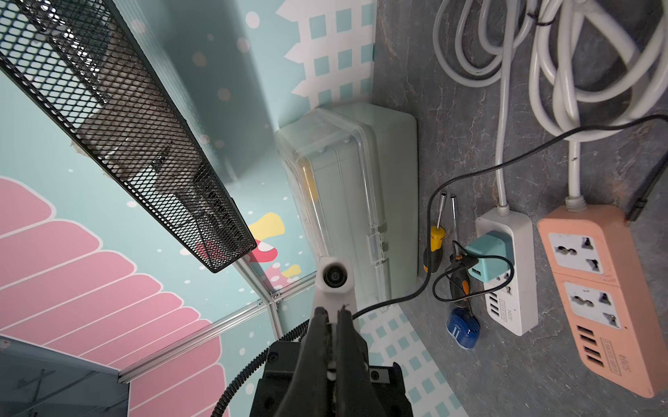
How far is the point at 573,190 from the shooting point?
214 millimetres

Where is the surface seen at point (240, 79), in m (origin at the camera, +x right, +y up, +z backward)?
(-0.155, 0.202, -0.413)

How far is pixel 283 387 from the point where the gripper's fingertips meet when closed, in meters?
0.115

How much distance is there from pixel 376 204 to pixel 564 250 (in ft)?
0.757

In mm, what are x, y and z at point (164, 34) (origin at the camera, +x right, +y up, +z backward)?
(-239, 228, -339)

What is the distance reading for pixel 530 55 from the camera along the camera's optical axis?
0.215 meters

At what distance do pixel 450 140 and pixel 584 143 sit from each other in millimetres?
150

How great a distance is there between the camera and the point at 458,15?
26.5 centimetres

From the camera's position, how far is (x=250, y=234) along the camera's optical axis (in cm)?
41.7

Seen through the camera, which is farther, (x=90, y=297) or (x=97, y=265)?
(x=90, y=297)

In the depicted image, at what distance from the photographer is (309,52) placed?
0.432 metres

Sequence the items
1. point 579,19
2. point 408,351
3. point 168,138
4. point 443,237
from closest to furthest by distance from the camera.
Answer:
1. point 579,19
2. point 168,138
3. point 443,237
4. point 408,351

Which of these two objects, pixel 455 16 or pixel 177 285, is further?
pixel 177 285

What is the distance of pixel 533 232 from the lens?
274 mm

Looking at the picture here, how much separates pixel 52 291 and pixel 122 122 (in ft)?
1.877

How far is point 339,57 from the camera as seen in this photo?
45.8 centimetres

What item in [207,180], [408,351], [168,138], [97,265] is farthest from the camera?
[408,351]

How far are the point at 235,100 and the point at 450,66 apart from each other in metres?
0.353

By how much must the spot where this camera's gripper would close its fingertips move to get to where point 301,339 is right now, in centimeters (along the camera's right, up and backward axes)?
(-2.1, -4.6, -8.0)

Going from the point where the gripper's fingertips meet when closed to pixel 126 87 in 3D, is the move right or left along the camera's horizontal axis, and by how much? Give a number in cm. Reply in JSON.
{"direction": "left", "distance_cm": 18.9}

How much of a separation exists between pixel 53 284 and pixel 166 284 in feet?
0.697

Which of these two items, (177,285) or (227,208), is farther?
(177,285)

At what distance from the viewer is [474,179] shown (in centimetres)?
32.7

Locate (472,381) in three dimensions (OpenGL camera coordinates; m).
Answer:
(0.328, -0.381, -0.529)

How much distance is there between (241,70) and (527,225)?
47.1 cm

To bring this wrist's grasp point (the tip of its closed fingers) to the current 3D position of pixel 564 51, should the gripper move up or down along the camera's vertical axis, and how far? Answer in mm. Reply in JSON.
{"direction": "up", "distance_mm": 160}

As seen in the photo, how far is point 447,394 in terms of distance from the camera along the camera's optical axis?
0.699 metres
